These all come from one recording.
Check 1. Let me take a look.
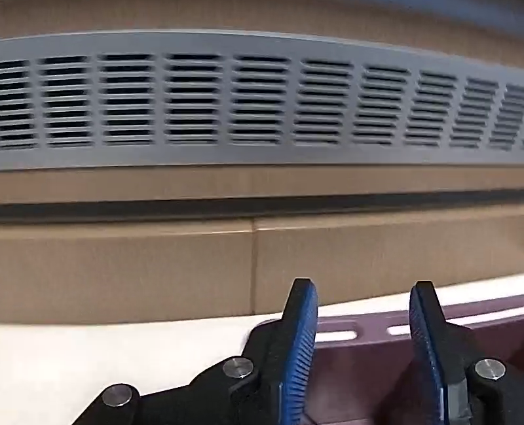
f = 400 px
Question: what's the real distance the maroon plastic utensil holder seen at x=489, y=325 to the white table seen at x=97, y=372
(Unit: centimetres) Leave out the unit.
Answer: 27.0

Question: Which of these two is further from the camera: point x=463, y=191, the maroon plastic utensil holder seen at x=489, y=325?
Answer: point x=463, y=191

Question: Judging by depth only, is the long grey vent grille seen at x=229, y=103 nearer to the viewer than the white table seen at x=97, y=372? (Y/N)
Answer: Y.

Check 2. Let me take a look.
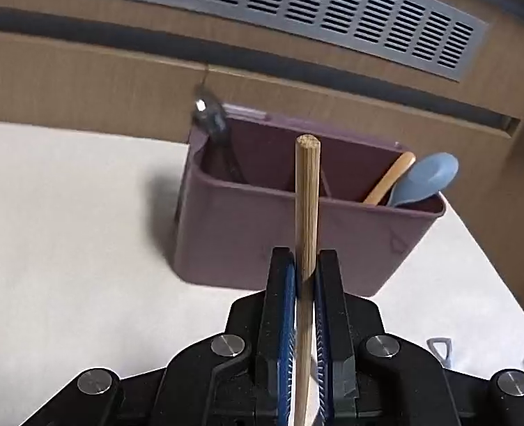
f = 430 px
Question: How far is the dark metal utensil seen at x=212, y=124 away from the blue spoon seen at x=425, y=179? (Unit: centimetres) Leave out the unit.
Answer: 16.6

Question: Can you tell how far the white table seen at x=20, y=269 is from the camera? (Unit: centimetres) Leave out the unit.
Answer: 26.9

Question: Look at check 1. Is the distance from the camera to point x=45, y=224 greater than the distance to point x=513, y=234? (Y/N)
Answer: N.

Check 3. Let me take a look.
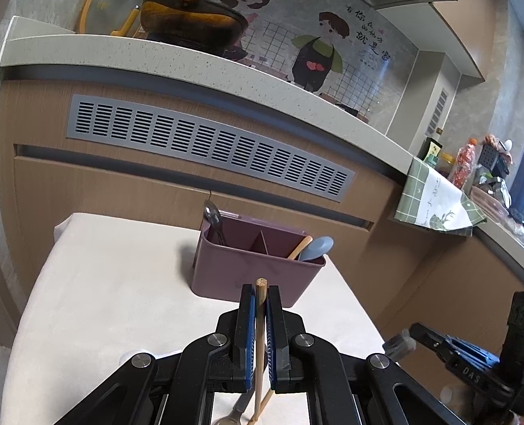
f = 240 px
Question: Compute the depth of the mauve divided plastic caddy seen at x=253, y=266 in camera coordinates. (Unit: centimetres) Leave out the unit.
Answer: 32.4

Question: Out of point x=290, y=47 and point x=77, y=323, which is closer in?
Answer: point x=77, y=323

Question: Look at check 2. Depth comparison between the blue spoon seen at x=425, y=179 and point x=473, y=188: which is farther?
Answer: point x=473, y=188

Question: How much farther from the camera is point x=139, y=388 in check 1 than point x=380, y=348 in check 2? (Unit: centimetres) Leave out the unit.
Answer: 18.9

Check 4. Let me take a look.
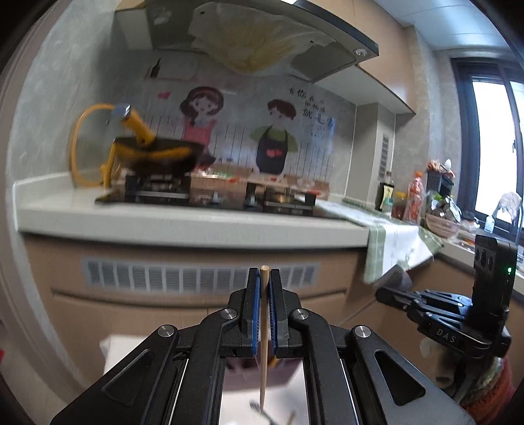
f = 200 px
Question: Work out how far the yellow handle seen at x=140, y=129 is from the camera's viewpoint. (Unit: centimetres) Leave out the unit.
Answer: 32.7

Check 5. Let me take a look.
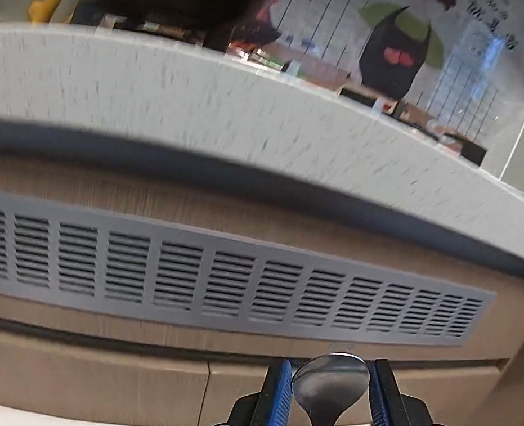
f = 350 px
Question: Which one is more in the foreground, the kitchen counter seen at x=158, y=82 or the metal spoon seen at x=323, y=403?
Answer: metal spoon

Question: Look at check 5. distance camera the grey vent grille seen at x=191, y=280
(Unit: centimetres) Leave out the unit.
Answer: 24.1

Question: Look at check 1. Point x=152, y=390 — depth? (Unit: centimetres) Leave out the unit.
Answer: 26.5

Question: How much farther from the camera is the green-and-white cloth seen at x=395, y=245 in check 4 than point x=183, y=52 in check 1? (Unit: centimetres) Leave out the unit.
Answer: 39.4

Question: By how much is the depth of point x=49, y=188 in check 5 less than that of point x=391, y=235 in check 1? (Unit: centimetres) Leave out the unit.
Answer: 10.6

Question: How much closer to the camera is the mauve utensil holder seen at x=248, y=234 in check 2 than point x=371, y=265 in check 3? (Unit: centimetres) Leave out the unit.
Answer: 43.4

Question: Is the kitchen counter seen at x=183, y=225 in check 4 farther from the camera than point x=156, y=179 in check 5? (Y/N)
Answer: Y.

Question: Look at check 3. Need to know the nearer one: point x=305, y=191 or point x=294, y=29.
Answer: point x=305, y=191

